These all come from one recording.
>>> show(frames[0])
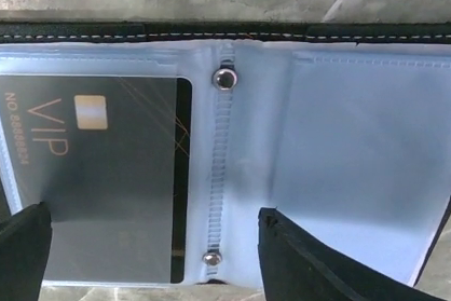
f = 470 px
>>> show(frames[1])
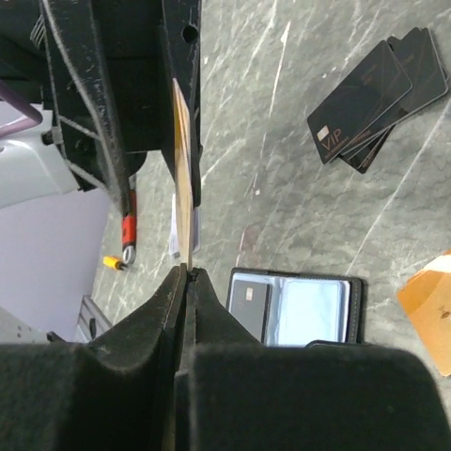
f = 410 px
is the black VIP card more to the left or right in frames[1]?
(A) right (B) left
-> (A) right
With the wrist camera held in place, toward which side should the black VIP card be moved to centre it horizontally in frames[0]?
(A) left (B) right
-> (B) right
